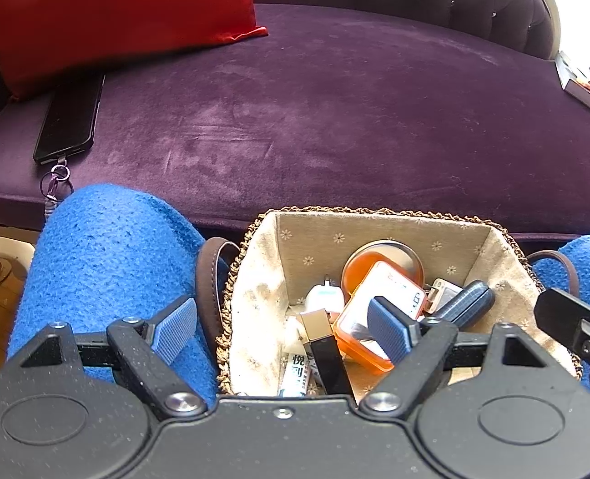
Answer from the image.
Estimate, in the real 3D scene, the distance from pixel x=88, y=137 to pixel x=552, y=110. [cm] Tell me briefly.
Answer: The segment joining pixel x=88, y=137 and pixel x=552, y=110 has a length of 64 centimeters.
Estimate, in the real 3D scene, the distance from pixel x=560, y=131 to pixel x=523, y=391. [cm] Tell me briefly.
Answer: The segment joining pixel x=560, y=131 and pixel x=523, y=391 has a length of 50 centimeters.
Estimate, in the real 3D scene, the distance from pixel x=194, y=418 to pixel x=189, y=180. [cm] Tell me briefly.
Answer: The segment joining pixel x=194, y=418 and pixel x=189, y=180 has a length of 26 centimeters.
What's the front-to-back distance from pixel x=194, y=418 to pixel x=189, y=180, relative to the camera? [cm] Tell me briefly.
Answer: Pixel x=189, y=180 is more remote from the camera than pixel x=194, y=418 by 24 centimeters.
Can you tell if pixel x=523, y=391 is more than 4 centimeters away from the camera?
Answer: yes
How far away from the viewer does pixel x=560, y=131 sit? [cm] Tell me briefly.
Answer: The distance between the lens and pixel x=560, y=131 is 37 centimeters.
Is pixel x=70, y=37 more than 10 centimeters from where the picture was taken?
Answer: yes
